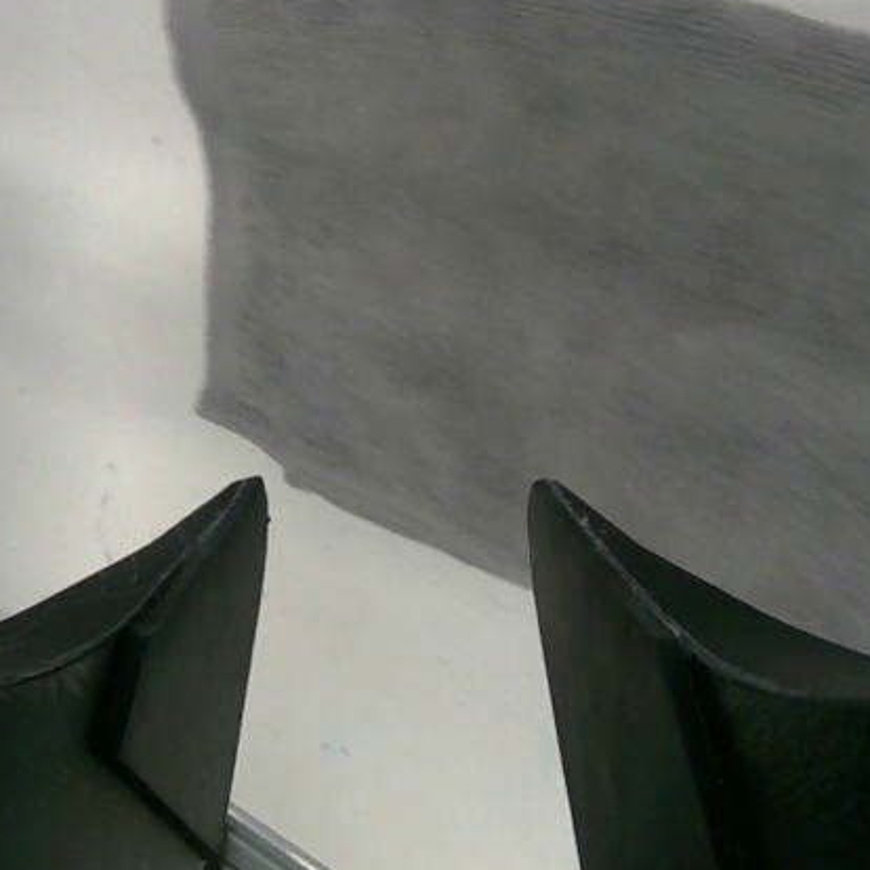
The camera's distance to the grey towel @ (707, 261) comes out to 8.8in.
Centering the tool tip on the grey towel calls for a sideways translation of 3.3in right.
